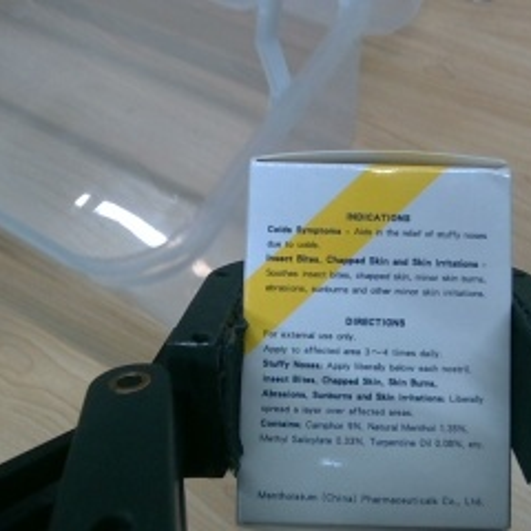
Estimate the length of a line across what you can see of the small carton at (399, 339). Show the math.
Actual size ≈ 4.5 cm
Endpoints: (245, 338), (506, 341)
Size in pixels = sqrt((506 - 245)^2 + (341 - 338)^2) = 261 px
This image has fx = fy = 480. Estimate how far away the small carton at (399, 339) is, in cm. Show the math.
Distance from the camera = focal length * actual size / size in pixels = 480 * 4.5 / 261 = 8.3 cm
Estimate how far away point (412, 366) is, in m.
0.082
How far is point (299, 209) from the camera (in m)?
0.085
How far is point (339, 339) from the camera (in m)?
0.083
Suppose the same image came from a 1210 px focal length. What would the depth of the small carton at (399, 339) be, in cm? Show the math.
Distance from the camera = focal length * actual size / size in pixels = 1210 * 4.5 / 261 = 20.9 cm
